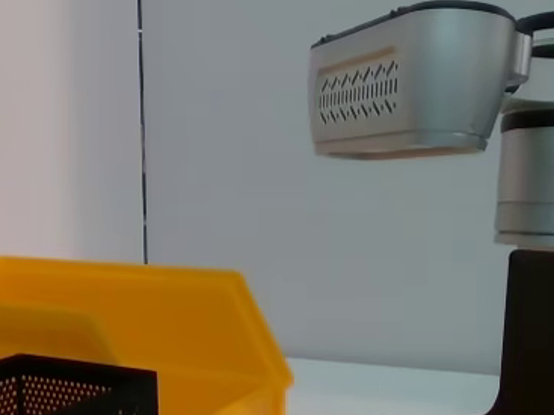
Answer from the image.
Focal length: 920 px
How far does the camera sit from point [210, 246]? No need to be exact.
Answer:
Maybe 0.84m.
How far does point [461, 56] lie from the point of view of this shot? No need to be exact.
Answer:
Approximately 0.27m.
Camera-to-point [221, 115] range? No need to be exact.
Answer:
Roughly 0.83m.
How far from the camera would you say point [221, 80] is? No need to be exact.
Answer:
Somewhere near 0.82m.
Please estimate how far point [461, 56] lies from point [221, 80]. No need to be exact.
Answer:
0.56m
